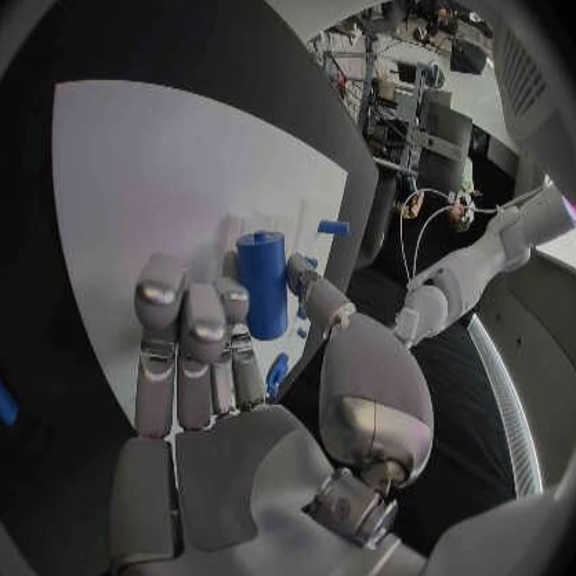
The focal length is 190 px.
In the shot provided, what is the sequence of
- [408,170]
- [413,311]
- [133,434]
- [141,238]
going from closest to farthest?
[141,238] → [133,434] → [413,311] → [408,170]

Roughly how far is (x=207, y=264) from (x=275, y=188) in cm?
8.9

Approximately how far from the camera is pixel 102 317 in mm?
75

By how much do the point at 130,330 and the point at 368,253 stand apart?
1.576 metres

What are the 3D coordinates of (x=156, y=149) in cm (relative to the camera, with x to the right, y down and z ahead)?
(-7.1, -6.4, 7.7)

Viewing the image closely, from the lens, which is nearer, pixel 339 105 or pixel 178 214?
pixel 178 214

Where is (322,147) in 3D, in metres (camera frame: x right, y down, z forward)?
(0.050, -0.153, 0.226)

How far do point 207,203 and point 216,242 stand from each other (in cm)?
2.7

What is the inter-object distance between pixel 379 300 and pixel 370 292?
0.471 feet

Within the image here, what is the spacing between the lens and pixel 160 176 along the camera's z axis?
3.32 inches

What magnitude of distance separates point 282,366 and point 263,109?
0.315 meters

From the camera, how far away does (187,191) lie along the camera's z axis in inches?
4.04

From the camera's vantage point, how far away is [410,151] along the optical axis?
101.2cm

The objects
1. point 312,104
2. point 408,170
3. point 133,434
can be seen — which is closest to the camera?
point 133,434

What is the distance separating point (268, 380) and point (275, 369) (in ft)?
0.069

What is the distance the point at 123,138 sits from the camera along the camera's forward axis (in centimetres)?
5.9

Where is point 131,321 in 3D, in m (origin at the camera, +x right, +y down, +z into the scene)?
(-0.103, 0.017, 0.094)

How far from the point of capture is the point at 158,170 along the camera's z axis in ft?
0.268

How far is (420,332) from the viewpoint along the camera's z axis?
0.322m

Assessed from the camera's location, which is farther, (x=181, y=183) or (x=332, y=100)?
(x=332, y=100)

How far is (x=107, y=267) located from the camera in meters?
0.072

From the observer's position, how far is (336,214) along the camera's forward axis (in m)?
0.344

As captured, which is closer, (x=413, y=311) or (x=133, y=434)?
(x=133, y=434)
